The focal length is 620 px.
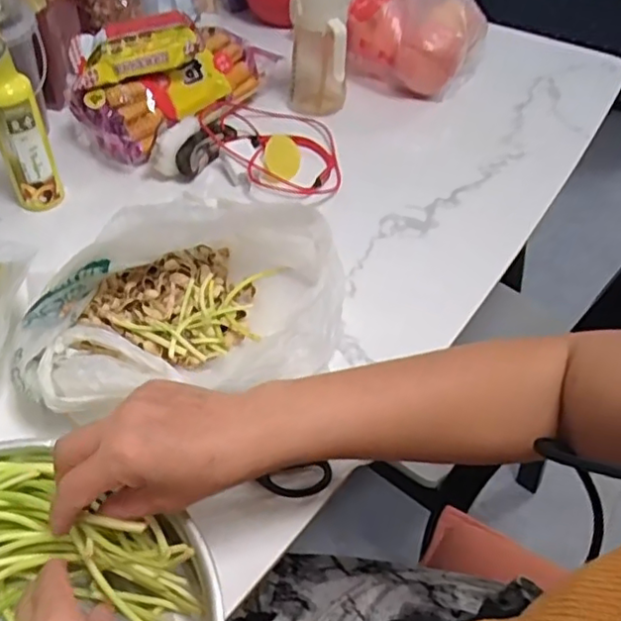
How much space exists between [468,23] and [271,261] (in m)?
0.497

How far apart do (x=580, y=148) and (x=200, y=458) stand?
25.17 inches

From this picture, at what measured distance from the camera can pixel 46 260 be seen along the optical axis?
0.696 m

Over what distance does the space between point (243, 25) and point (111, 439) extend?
3.019 ft

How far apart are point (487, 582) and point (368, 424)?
0.901 feet

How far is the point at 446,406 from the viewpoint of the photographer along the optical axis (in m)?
0.369

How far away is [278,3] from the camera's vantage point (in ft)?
3.249

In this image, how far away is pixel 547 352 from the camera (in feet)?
1.259

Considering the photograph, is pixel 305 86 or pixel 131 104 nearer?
pixel 131 104

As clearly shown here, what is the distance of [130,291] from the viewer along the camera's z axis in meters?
0.565

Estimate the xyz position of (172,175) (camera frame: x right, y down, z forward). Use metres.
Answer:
(-0.164, -0.158, 0.733)

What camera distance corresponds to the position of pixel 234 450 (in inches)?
13.45

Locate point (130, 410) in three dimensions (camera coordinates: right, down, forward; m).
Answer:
(-0.102, 0.057, 0.340)

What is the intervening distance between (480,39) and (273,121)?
0.312m

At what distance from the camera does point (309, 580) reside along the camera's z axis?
1.939 ft

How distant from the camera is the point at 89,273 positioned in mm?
534

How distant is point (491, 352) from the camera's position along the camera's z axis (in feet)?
1.263

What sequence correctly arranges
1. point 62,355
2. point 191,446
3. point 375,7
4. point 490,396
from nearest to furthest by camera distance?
point 191,446 < point 490,396 < point 62,355 < point 375,7

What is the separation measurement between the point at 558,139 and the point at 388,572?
54.9 centimetres

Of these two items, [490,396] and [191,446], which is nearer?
[191,446]

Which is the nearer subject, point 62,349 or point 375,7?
point 62,349

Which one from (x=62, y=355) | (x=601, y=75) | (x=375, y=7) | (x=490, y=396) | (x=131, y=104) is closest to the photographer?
(x=490, y=396)

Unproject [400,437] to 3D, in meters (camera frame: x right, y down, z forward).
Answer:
(0.052, 0.075, 0.367)
